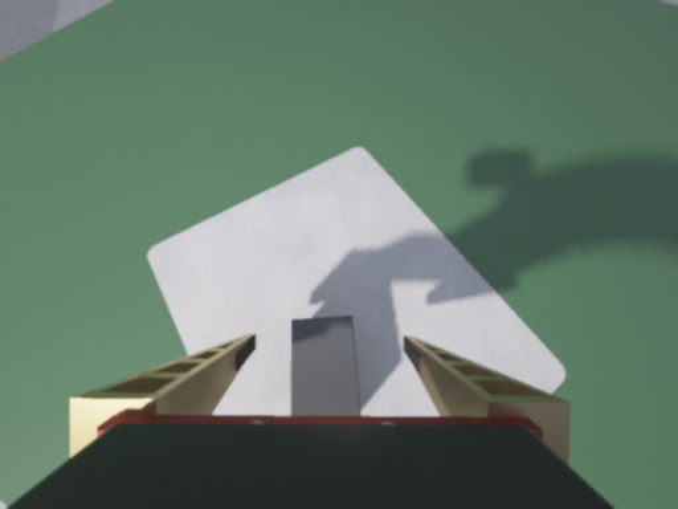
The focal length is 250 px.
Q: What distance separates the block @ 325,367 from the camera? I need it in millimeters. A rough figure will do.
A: about 142 millimeters
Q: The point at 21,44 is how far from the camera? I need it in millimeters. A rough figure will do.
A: about 1465 millimeters
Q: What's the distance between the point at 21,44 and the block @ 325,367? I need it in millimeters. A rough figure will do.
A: about 2641 millimeters
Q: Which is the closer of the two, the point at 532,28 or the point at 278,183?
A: the point at 278,183
